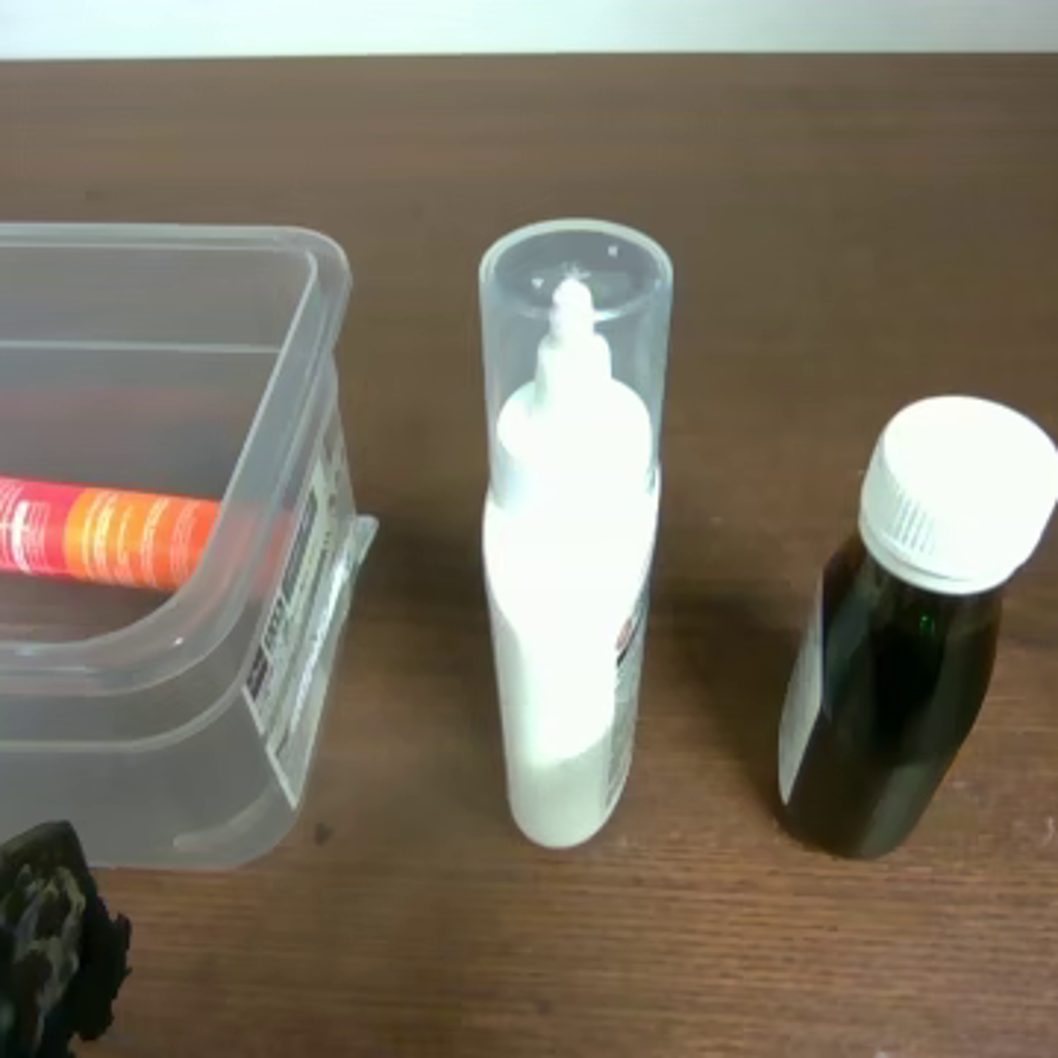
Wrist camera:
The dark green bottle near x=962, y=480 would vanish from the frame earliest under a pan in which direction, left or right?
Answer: Left
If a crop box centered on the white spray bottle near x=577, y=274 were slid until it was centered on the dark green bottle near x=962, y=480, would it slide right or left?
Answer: Right
